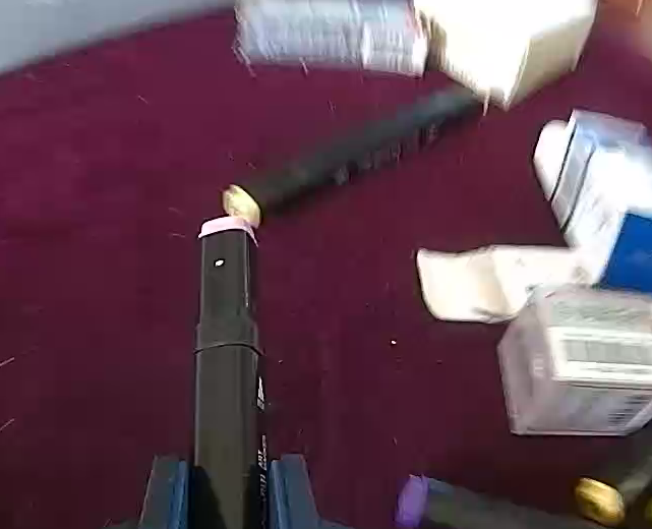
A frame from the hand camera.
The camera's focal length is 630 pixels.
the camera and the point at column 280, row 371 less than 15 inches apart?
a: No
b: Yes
b
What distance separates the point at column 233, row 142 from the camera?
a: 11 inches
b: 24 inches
a
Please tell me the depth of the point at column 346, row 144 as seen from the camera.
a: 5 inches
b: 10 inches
b
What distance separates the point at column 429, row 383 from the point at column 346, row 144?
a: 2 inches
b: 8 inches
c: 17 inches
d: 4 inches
d
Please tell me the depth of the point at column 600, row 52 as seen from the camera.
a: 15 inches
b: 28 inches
a
